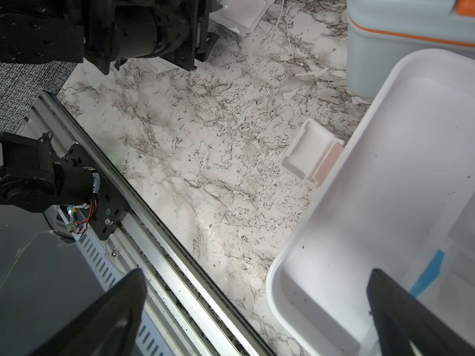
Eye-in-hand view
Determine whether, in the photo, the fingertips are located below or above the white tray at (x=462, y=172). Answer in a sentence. The fingertips appear below the white tray at (x=462, y=172) in the photo.
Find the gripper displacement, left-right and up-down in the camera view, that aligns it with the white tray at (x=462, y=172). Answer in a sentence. Translate 5.8 inches to the right and 0.1 inches up.
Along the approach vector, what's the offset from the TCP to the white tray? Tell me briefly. Still 3.2 inches.
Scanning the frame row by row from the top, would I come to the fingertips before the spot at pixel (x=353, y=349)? Yes.
